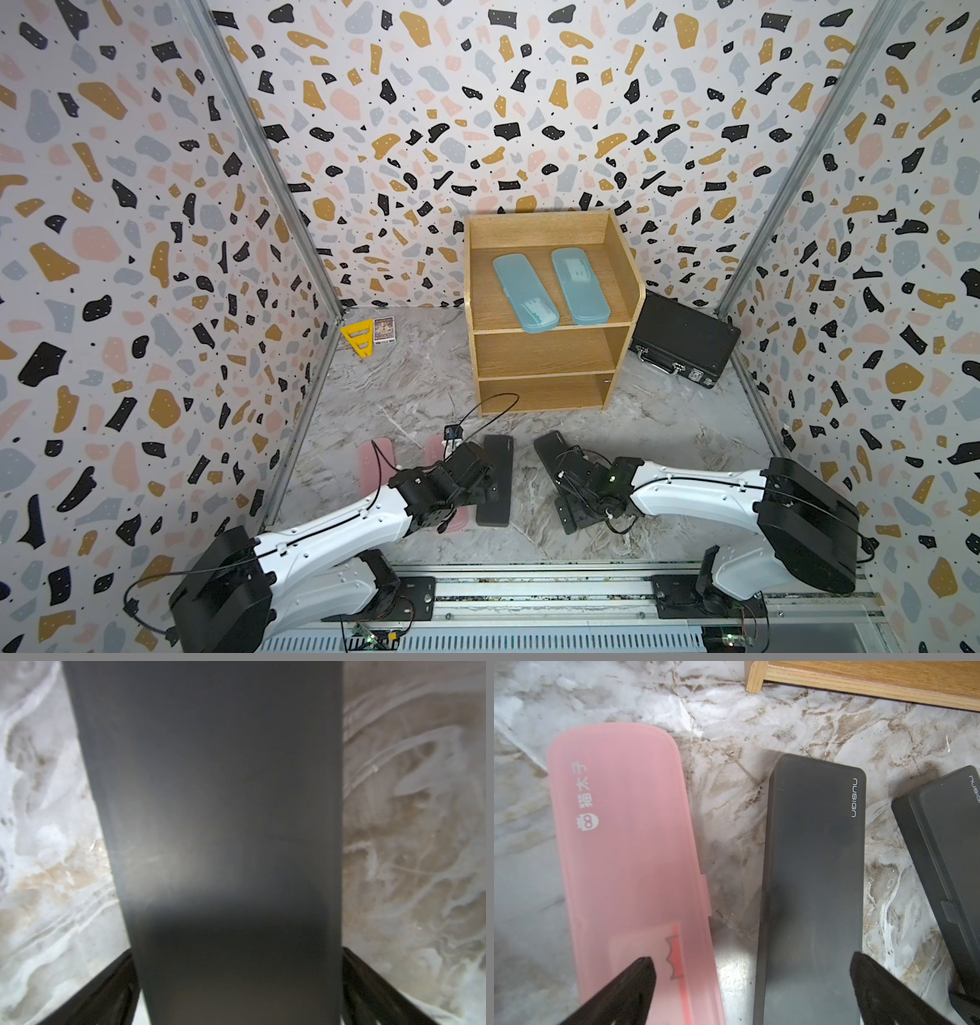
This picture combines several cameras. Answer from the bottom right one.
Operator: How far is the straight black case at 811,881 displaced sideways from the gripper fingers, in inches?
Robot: 1.5 in right
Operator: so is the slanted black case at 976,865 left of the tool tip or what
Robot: no
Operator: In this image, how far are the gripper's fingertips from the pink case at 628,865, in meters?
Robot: 0.086 m
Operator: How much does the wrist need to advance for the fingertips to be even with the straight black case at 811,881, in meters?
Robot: 0.048 m
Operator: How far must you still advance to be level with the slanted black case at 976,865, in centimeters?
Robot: 7.9 cm
